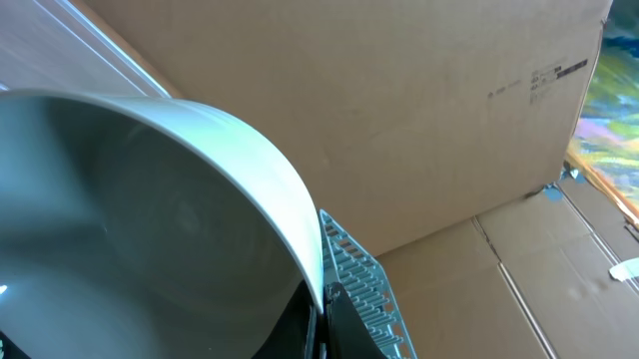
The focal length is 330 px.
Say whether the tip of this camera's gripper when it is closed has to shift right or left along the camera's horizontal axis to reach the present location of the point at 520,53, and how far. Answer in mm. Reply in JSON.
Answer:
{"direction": "right", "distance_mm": 404}

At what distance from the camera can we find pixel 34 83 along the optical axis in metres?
0.28

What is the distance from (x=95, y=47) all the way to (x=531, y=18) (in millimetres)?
687

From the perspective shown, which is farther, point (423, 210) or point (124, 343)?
point (423, 210)

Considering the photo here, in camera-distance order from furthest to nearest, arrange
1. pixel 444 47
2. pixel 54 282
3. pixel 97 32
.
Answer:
pixel 444 47 > pixel 97 32 > pixel 54 282

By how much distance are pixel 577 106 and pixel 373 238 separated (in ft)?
2.30

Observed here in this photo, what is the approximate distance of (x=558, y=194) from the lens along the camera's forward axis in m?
1.16

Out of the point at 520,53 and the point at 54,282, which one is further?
the point at 520,53

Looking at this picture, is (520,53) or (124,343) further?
(520,53)

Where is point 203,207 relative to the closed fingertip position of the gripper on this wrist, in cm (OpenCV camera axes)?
(-4.4, -2.3, 3.1)

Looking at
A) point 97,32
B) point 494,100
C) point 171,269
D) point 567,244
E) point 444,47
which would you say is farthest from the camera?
point 567,244

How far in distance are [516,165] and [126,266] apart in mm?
1084

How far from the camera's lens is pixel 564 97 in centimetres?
78.0

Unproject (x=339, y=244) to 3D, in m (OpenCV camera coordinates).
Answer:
(0.048, 0.159, 0.803)

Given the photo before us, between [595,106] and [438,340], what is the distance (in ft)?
3.38

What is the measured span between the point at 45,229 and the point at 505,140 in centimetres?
96.8

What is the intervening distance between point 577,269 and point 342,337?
1295 millimetres

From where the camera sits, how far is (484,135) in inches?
32.71

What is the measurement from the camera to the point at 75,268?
0.381ft

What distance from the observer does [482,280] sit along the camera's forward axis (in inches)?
44.52

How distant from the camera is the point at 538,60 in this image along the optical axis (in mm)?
670

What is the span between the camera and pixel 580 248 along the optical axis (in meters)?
1.05

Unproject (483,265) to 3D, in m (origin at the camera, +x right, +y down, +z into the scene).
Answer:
(0.584, 0.305, 1.154)

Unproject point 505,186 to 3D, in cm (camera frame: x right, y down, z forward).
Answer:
(61.2, 2.1, 106.5)

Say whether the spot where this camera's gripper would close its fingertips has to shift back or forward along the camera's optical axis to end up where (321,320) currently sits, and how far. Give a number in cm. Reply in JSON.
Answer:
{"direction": "back", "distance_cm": 1.8}

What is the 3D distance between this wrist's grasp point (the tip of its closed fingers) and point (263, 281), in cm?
4.2

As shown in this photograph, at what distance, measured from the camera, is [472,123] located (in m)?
0.79
